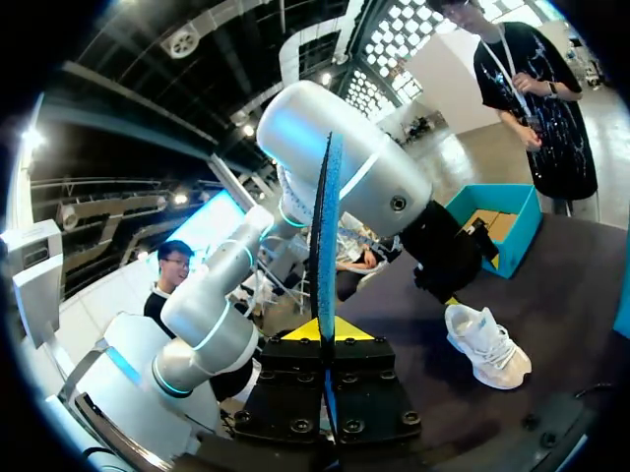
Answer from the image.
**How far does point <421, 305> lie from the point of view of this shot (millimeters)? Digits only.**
642

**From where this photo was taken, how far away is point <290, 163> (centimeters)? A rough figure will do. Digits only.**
19

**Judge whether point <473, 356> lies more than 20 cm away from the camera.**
Yes.

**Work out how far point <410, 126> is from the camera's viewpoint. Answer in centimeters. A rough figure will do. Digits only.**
616

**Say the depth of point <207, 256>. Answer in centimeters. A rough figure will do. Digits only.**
163

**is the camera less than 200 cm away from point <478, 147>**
No.

